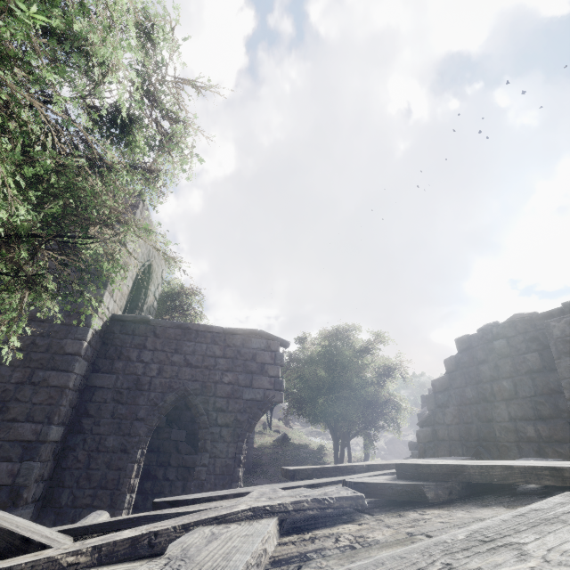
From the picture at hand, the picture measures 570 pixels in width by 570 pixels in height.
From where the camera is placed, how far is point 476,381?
724 cm

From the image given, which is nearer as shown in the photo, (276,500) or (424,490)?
(276,500)

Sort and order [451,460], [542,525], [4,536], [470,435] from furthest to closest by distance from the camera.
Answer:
[470,435] → [451,460] → [4,536] → [542,525]

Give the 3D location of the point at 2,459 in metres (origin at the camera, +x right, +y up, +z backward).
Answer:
(-6.49, -3.99, -6.54)

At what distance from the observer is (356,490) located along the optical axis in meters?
2.30

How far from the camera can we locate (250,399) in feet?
30.4

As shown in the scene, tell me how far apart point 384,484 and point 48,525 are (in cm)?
921

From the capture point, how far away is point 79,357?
786 centimetres

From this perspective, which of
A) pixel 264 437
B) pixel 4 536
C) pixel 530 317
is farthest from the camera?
pixel 264 437

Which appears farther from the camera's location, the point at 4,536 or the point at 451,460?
the point at 451,460

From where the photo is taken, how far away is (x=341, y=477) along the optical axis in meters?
3.61

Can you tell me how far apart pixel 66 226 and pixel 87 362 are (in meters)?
7.80

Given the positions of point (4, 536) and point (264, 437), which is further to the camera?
point (264, 437)

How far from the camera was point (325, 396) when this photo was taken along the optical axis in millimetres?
16281

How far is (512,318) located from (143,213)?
39.7ft

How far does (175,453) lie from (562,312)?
12.2 meters

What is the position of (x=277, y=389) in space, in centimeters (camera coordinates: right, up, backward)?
(-26, -353, -961)

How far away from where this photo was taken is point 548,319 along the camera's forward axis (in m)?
5.87

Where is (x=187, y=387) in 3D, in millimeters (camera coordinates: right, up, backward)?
(-3072, -3240, -8977)

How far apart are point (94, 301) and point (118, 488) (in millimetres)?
7482

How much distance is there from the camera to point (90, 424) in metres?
8.09

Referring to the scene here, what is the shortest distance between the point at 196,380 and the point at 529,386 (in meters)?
8.68

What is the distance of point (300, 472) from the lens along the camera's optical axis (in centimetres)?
377
